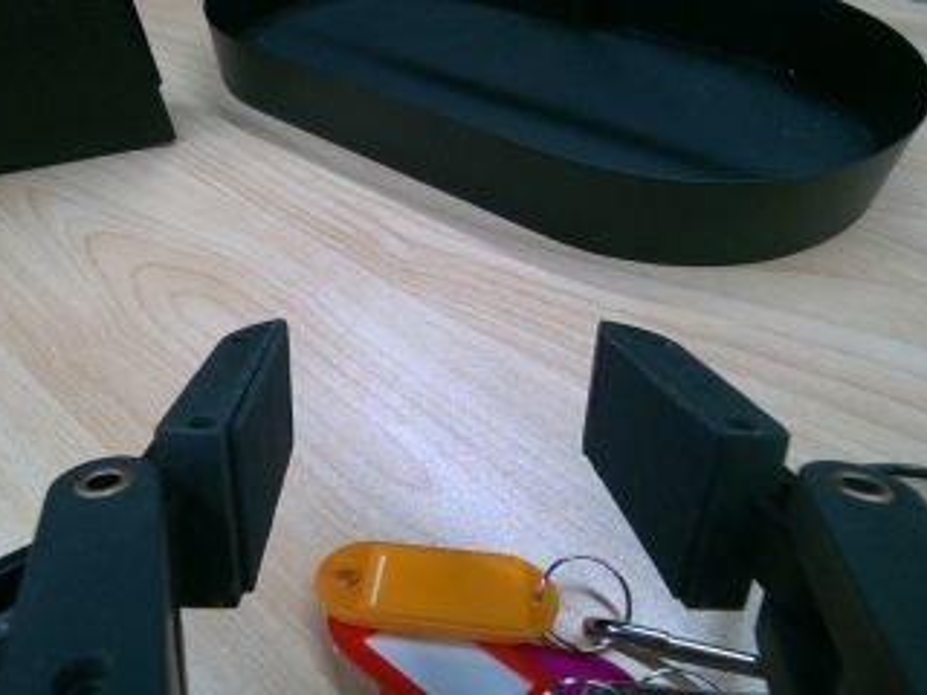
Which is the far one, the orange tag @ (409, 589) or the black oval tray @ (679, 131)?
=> the black oval tray
